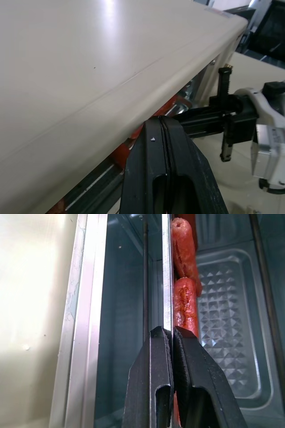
How far away does the sausage tray at [227, 330] sit from the point where this was shot?
A: 24.8 cm
B: 48.6 cm
-> A
Which is farther out, the point at [139, 370] or the point at [23, 237]?
A: the point at [23, 237]
B: the point at [139, 370]
-> A
camera to the point at [264, 411] distance pls
A: 29.9 cm
B: 41.9 cm
C: 21.3 cm
-> C
